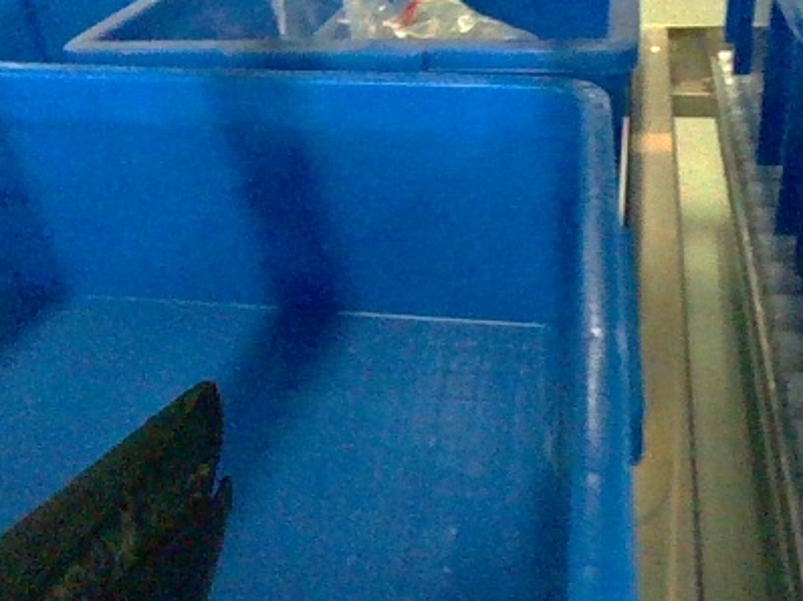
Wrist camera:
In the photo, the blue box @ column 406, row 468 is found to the left of the gripper.
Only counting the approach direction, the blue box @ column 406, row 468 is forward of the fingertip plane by 211mm.
